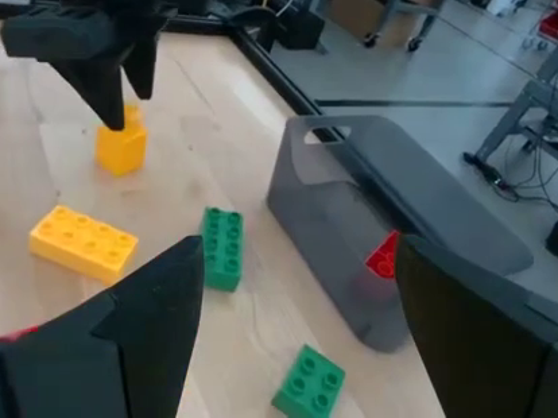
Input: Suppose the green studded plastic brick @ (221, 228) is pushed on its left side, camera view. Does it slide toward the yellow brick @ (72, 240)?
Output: No.
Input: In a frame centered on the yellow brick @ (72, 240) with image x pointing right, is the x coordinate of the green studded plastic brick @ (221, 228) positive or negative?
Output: Positive.
